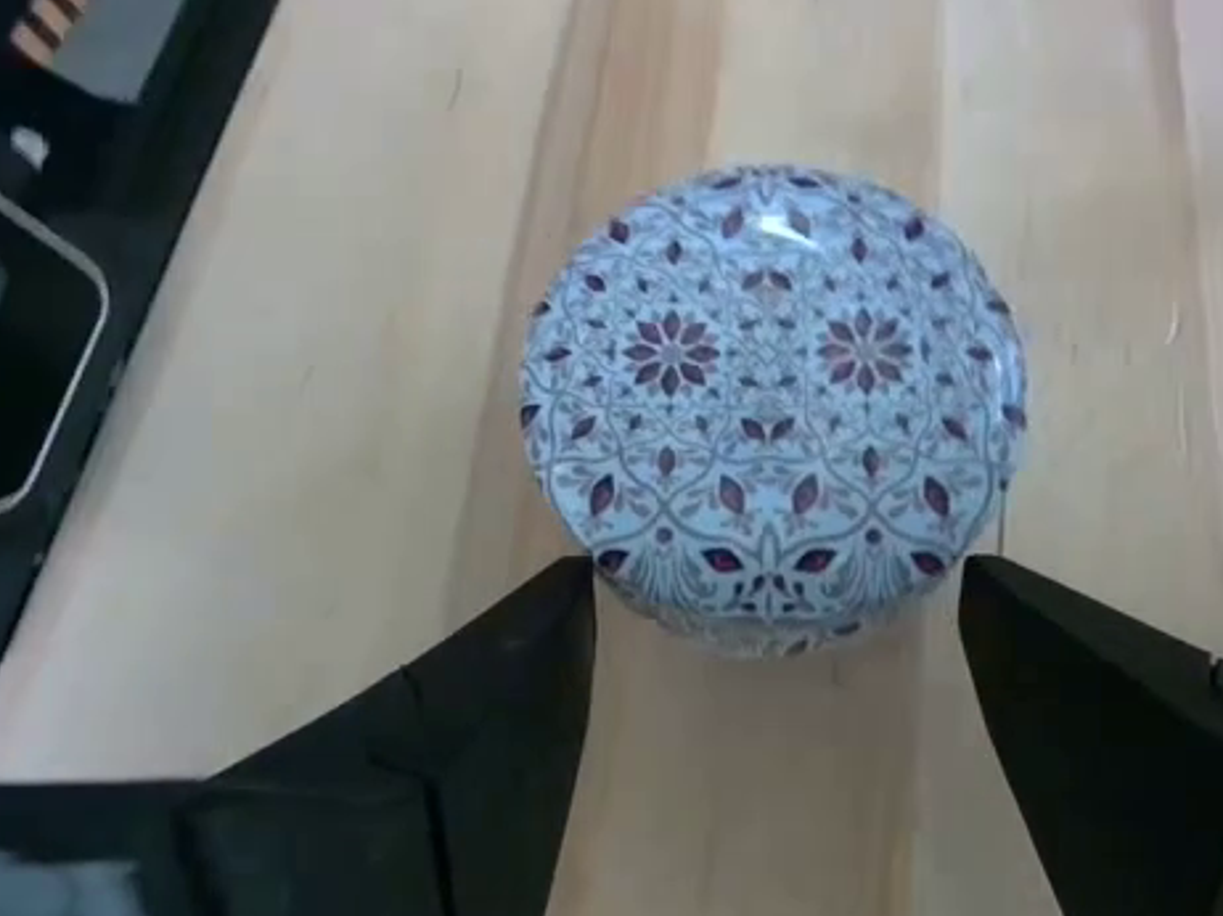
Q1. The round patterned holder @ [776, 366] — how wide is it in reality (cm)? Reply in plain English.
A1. The real width of the round patterned holder @ [776, 366] is roughly 5.7 cm.

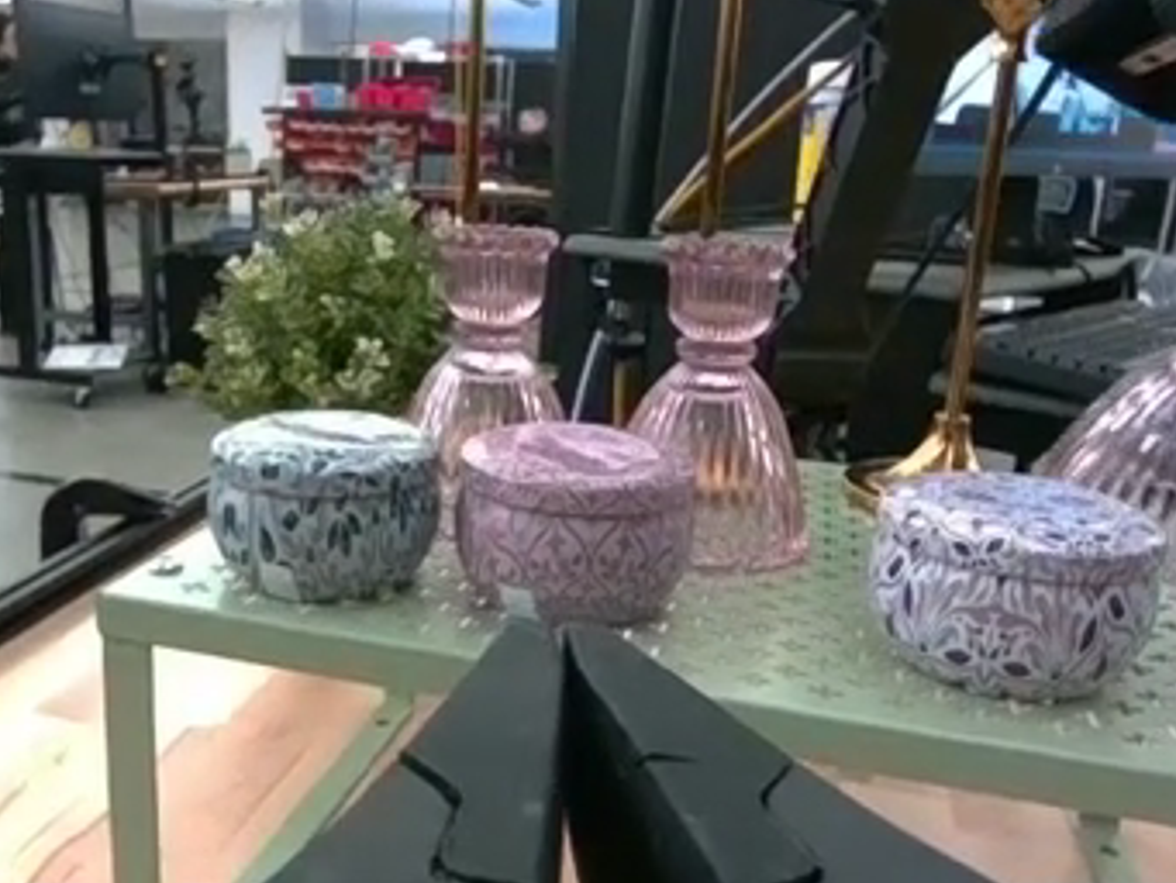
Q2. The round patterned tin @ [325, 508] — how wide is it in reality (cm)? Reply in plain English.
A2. The real width of the round patterned tin @ [325, 508] is roughly 6.6 cm.

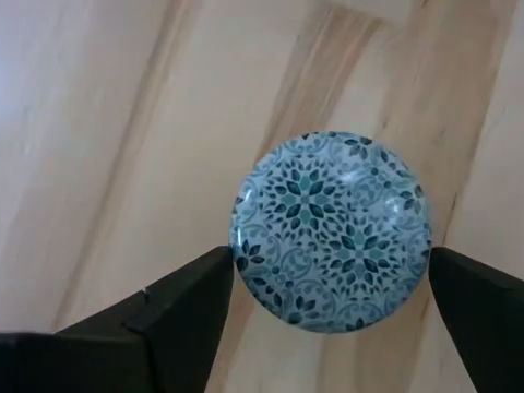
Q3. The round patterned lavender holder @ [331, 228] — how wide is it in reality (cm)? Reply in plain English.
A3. The real width of the round patterned lavender holder @ [331, 228] is roughly 6.1 cm.

